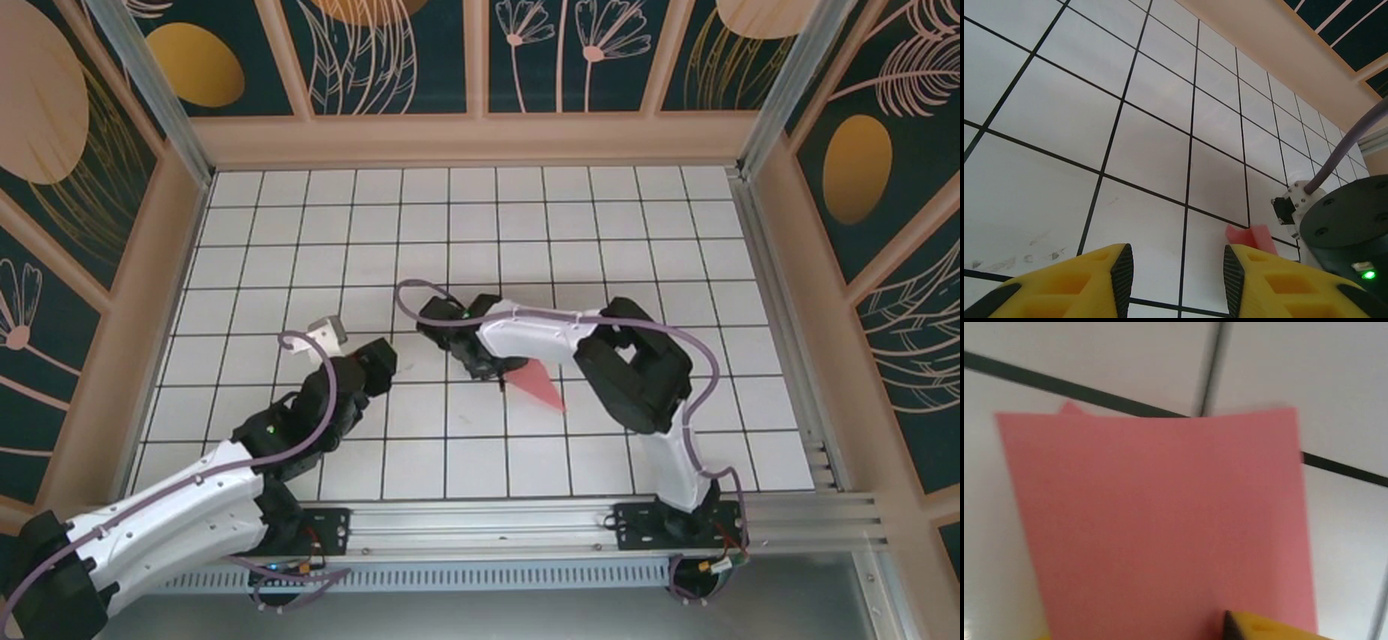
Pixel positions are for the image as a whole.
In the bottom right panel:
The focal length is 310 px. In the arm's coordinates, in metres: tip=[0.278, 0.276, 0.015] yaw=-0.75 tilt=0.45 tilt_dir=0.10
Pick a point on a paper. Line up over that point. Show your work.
Paper: pixel (1154, 519)
Going straight down, the gripper lands at: (1175, 628)
Error right in the image ~ -0.005 m
Error up in the image ~ 0.033 m
Image right, in the arm's axes = (cos(yaw), sin(yaw)) = (cos(-0.75), sin(-0.75)) = (0.732, -0.682)
Image up, in the arm's axes = (-sin(yaw), cos(yaw)) = (0.682, 0.732)
Move = error right * image right + error up * image up = -0.005 * (0.732, -0.682) + 0.033 * (0.682, 0.732) = (0.019, 0.028) m
Target = tip + move = (0.278, 0.276) + (0.019, 0.028) = (0.297, 0.304) m
Length of the move = sqrt(0.019**2 + 0.028**2) = 0.034 m
Already lined up (within 0.02 m)? 0.034 >= 0.02, so no
